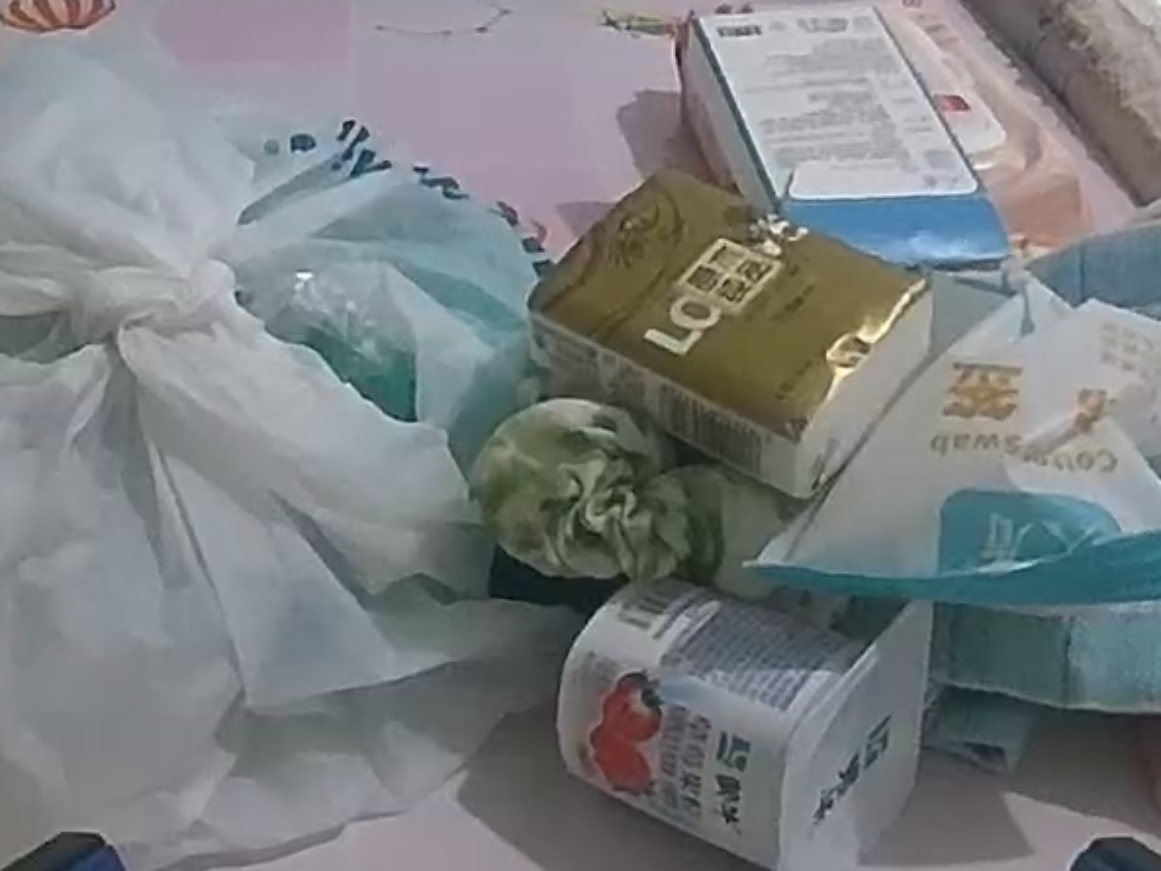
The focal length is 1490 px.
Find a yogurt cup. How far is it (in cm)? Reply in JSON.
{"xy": [729, 746], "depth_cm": 29.0}
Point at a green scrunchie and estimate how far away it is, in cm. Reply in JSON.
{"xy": [592, 492], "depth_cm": 31.3}
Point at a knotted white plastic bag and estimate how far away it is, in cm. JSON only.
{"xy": [102, 531], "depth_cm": 29.3}
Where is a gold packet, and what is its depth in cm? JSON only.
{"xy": [729, 335], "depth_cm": 31.1}
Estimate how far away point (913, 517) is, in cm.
29.9
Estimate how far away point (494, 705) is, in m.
0.342
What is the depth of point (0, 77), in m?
0.354
